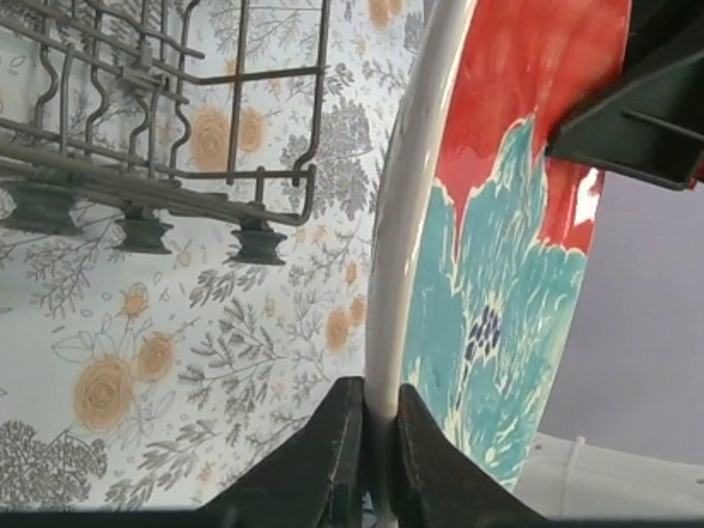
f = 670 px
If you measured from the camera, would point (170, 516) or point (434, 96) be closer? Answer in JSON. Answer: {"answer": "point (170, 516)"}
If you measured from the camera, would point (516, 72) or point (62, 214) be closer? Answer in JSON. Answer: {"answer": "point (516, 72)"}
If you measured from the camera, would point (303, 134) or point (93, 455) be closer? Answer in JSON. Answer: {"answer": "point (93, 455)"}
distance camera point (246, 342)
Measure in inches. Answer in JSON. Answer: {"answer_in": 19.1}
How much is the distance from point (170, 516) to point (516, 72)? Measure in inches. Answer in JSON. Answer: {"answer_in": 7.7}
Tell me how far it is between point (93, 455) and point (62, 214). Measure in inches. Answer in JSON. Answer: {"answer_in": 7.0}
